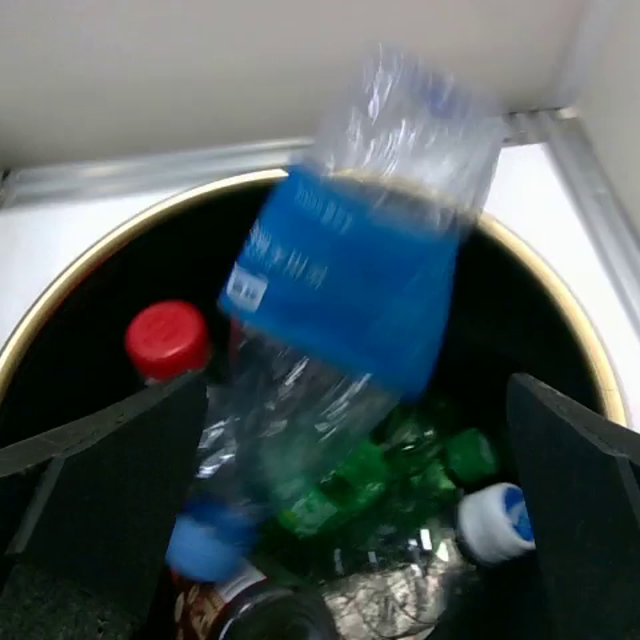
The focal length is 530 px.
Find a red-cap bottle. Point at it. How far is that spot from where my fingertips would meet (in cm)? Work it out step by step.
Where the fingertips would meet: pixel (353, 383), depth ≈ 14.9 cm
Red-cap bottle: pixel (168, 346), depth ≈ 21.4 cm
Ahead = object depth − fingertip depth = 21.4 − 14.9 = 6.5 cm
Right of the fingertips ≈ -7.8 cm
Down from the fingertips ≈ -0.7 cm
Distance = √(ahead² + right² + down²) = √(6.5² + (-7.8)² + (-0.7)²) = 10.2 cm
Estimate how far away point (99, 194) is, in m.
0.572
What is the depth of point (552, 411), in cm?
11.0
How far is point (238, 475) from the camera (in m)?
0.210
